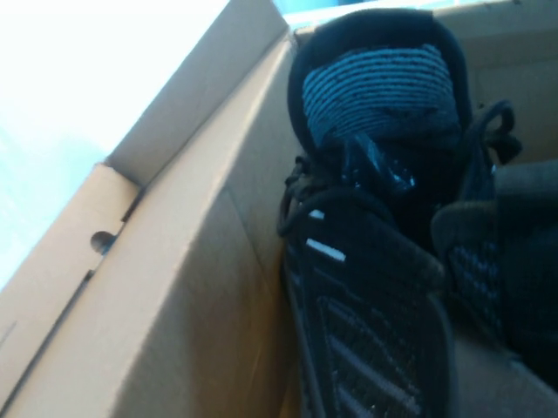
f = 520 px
| camera range to the surface at column 470, row 307 | 9.9 centimeters |
| the surface at column 503, row 371 distance from lens | 7.5 centimeters |
| the surface at column 445, row 312 depth estimate | 10.0 centimeters |
| the surface at column 37, row 150 depth from viewpoint | 35.1 centimeters |
| dist the surface at column 503, row 371 to the surface at column 534, row 404 | 1.0 centimeters |
